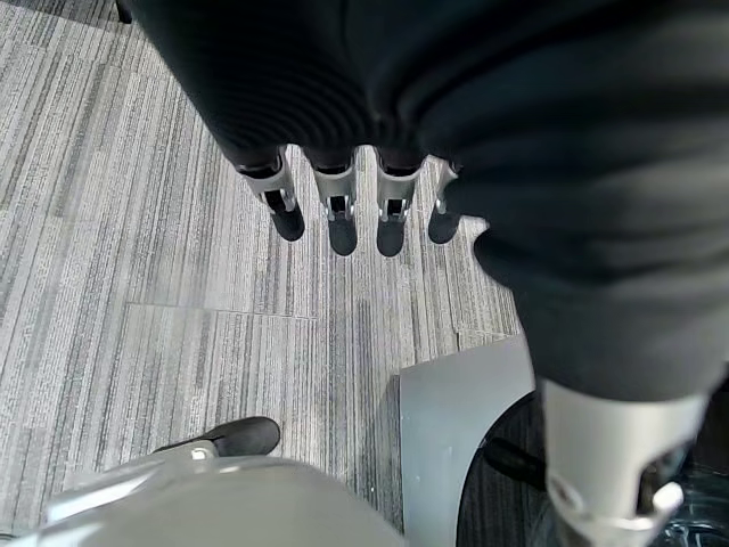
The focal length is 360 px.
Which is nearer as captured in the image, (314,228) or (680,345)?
(680,345)

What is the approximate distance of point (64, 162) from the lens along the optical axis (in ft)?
2.127

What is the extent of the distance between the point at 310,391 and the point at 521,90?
0.655 meters

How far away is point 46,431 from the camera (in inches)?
20.54

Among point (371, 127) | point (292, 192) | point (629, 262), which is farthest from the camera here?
point (292, 192)

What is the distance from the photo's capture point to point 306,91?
76mm

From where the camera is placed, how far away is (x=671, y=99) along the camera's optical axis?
0.152ft

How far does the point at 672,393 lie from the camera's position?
72 mm

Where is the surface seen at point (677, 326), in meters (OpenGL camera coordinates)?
(0.055, -0.006, -0.065)

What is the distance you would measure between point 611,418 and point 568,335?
0.079 feet

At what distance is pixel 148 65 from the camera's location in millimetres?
775

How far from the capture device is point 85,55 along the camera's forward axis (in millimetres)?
735

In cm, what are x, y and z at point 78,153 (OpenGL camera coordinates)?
(-54.6, 26.1, -66.2)

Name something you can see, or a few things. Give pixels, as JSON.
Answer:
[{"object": "floor", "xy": [171, 285]}]

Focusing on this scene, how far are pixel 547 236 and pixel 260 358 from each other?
639mm

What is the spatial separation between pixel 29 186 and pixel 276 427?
0.598 metres

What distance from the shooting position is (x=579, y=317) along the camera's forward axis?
0.228 feet
